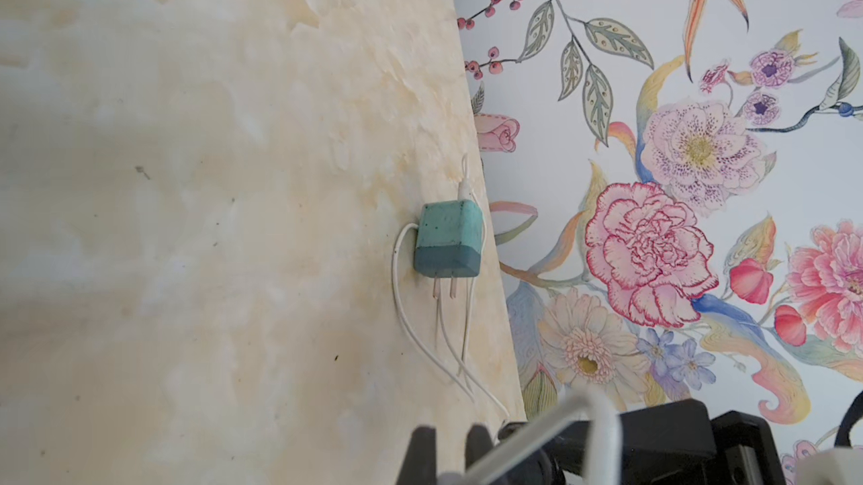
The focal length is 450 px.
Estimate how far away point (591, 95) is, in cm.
53.8
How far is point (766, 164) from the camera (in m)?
0.473
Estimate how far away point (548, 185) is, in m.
0.555
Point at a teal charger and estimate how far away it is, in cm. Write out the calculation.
Position in the image: (452, 225)
Endpoints: (448, 201), (448, 277)
Apparent size = 277 - 201 = 76 px
Physical size ≈ 4.9 cm
Depth = focal length · physical size / apparent size = 450 · 4.9 / 76 = 29.0 cm
